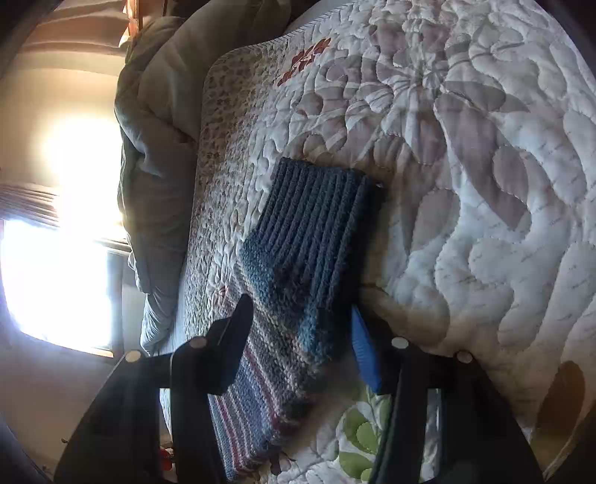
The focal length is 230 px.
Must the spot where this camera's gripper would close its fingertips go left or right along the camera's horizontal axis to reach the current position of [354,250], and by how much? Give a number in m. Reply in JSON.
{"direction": "right", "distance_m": 0.024}

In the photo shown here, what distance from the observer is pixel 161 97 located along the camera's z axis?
0.29 meters

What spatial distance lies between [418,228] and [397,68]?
9.8 cm

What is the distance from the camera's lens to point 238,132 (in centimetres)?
27.2

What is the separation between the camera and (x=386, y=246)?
0.10m

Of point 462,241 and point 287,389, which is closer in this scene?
point 462,241

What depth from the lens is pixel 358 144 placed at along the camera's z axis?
0.383 feet

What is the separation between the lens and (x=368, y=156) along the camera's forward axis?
110 millimetres

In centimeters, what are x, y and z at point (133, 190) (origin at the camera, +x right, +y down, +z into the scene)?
(-36.5, -11.9, 39.4)

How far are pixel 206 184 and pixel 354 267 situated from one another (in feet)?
1.07

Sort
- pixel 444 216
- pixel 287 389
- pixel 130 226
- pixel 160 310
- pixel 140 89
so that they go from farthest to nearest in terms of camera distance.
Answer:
pixel 160 310 > pixel 130 226 > pixel 140 89 > pixel 287 389 > pixel 444 216

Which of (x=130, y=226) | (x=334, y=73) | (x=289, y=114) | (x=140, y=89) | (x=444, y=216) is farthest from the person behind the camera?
(x=130, y=226)

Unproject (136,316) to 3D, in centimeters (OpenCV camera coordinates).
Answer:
(-149.9, 65.6, 162.1)

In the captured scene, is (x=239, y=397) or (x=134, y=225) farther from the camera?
(x=134, y=225)

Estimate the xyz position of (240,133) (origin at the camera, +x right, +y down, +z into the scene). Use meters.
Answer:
(-0.079, -0.146, 0.268)

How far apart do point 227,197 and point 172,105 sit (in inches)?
8.88

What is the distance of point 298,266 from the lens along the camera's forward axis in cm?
12.7

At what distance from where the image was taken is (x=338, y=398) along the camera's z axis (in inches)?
3.84

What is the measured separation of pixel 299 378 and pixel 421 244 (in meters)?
0.09

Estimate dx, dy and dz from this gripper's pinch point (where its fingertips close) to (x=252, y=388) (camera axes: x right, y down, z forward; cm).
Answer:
(-3.7, 7.4, 1.7)

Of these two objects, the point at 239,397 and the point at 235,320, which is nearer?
the point at 235,320

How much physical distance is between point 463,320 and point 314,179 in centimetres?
10.5

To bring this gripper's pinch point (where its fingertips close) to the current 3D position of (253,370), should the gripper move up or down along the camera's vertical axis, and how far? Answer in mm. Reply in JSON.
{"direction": "down", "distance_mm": 56}

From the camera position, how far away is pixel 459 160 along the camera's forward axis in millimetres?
71

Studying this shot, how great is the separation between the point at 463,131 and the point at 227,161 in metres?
0.29

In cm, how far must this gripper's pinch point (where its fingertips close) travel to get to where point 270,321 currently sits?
2.4

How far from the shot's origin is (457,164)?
0.07m
